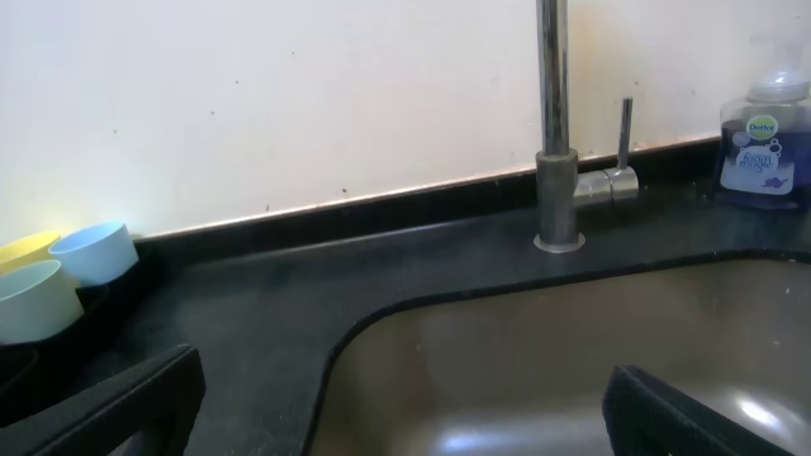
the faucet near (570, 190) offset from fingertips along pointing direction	28.8 cm
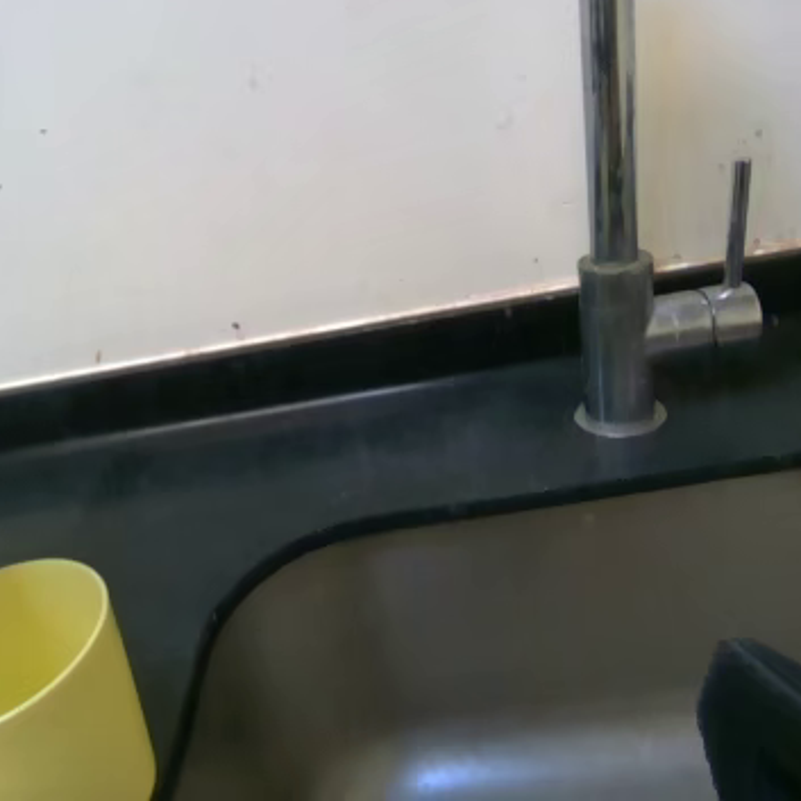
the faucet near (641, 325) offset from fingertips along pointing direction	28.8 cm
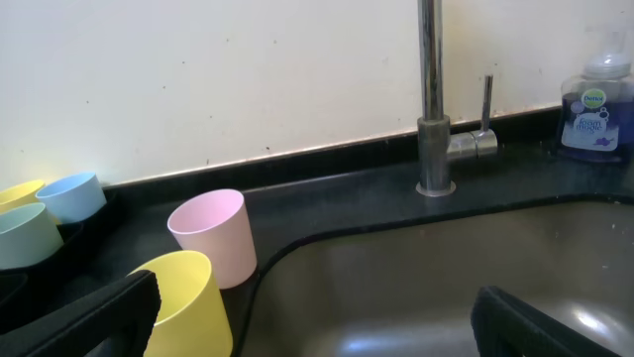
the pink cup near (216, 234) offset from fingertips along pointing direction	16.7 cm
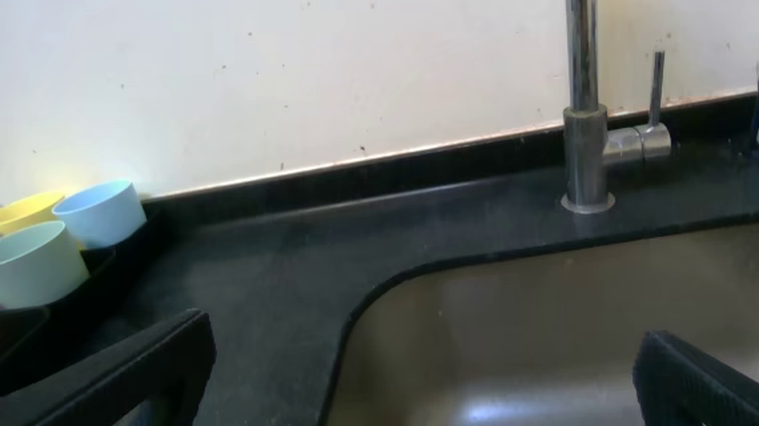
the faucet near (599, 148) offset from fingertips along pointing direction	28.8 cm
